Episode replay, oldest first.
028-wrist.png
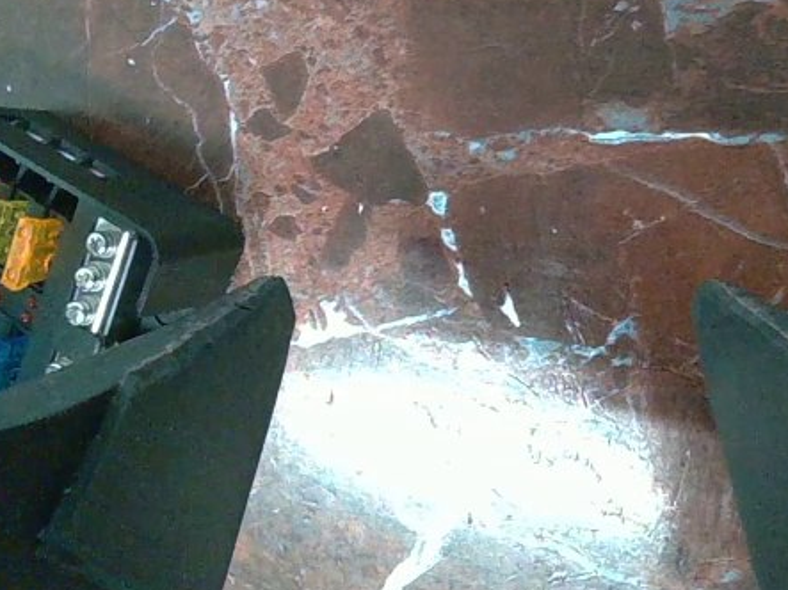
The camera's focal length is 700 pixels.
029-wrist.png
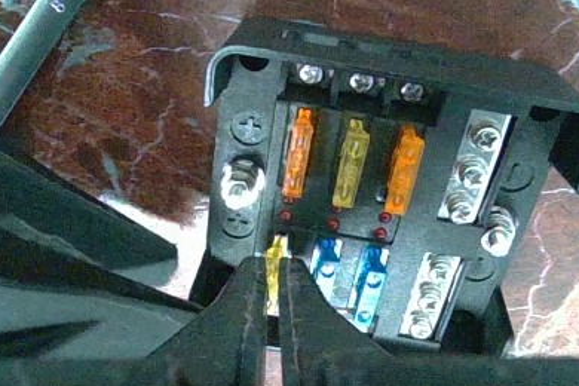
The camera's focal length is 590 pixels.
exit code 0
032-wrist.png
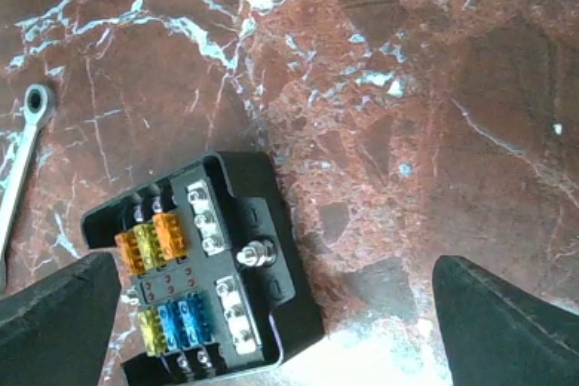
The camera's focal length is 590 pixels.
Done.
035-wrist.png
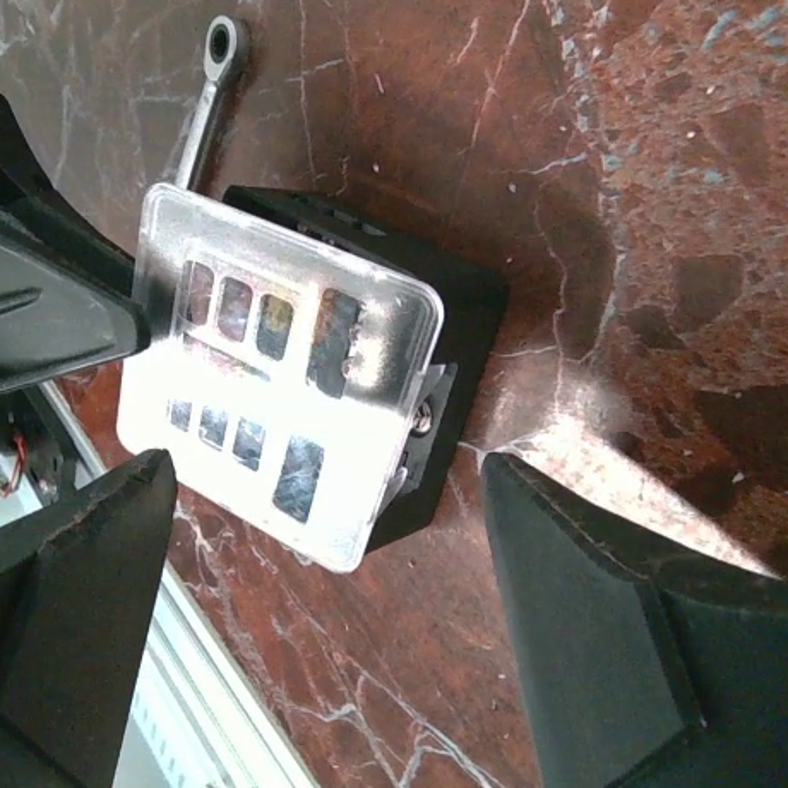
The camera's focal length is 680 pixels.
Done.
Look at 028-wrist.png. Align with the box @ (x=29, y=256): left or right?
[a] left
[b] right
a
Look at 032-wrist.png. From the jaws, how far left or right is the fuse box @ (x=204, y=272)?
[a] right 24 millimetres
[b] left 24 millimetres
b
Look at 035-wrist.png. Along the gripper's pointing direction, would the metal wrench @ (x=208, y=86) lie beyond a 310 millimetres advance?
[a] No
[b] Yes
a
